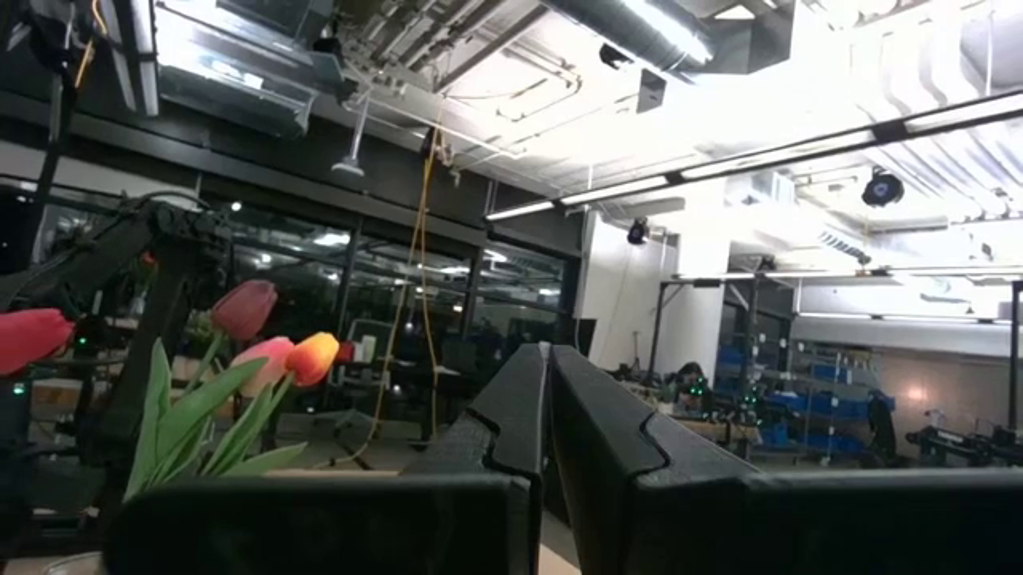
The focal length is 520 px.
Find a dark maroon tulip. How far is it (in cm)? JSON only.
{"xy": [243, 309], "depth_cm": 37.6}
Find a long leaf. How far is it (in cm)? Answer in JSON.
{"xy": [157, 392], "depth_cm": 34.6}
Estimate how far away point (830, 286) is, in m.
4.981
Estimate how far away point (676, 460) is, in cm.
6.0
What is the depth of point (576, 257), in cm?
535.3
